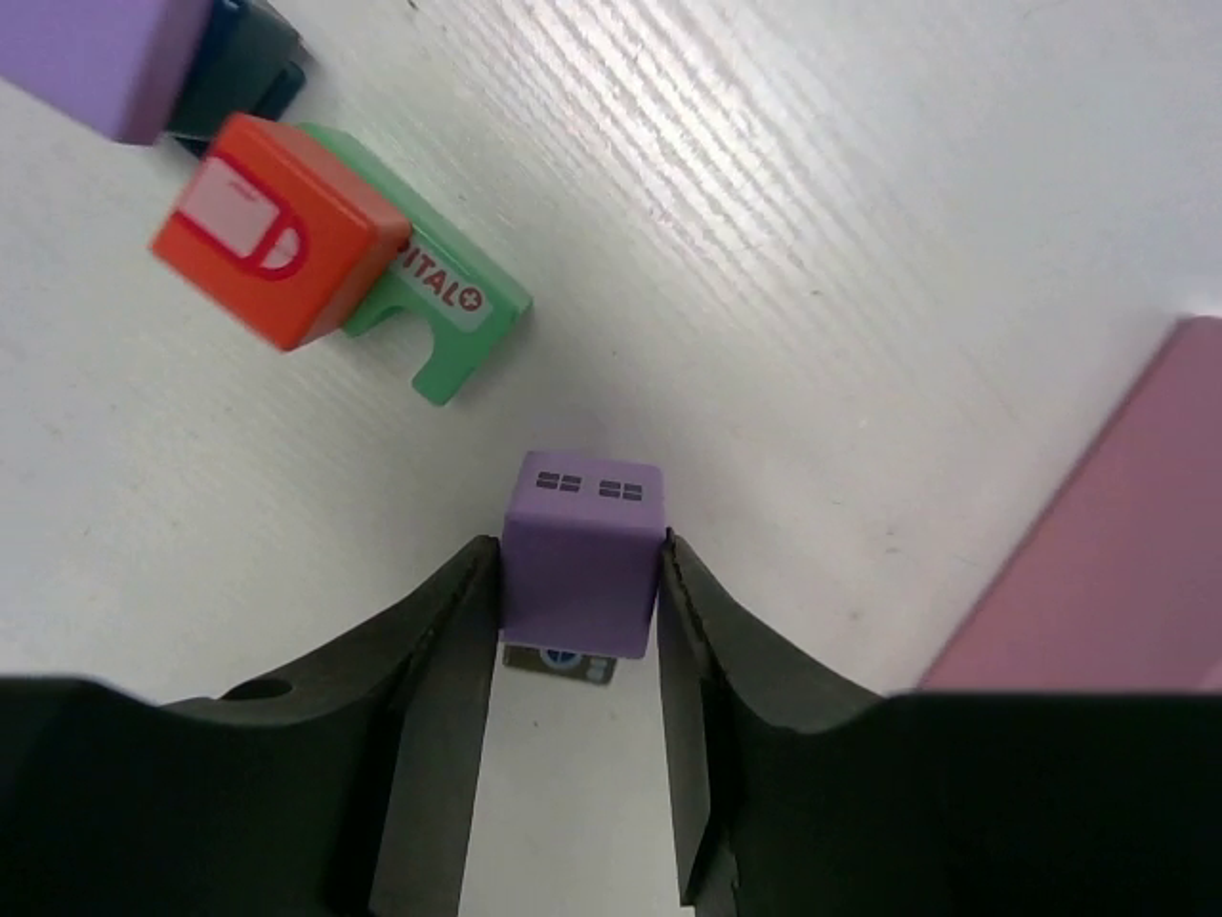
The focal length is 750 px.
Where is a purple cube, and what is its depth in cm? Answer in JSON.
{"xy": [583, 535], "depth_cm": 13.8}
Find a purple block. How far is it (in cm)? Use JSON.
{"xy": [107, 62], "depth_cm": 11.9}
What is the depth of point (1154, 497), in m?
0.182
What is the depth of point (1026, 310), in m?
0.197
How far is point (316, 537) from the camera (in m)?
0.212
